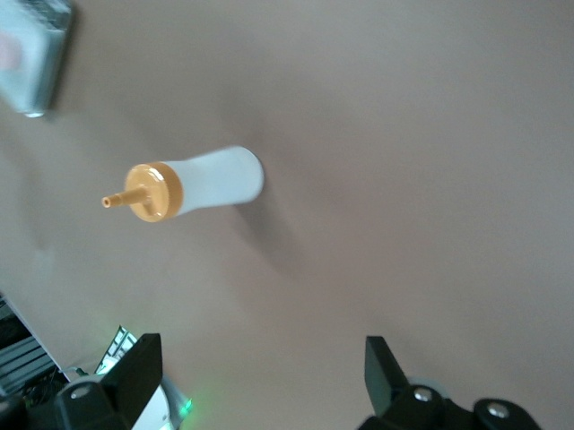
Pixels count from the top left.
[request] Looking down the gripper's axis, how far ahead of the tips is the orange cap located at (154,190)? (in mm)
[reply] 146
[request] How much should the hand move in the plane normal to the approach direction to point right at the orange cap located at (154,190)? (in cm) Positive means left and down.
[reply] (+10.5, -6.6)
